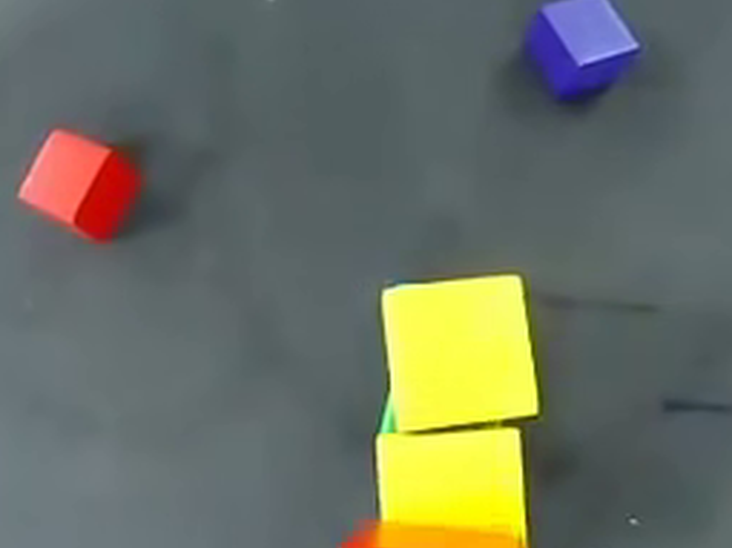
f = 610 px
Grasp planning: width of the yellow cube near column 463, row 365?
3.0 cm
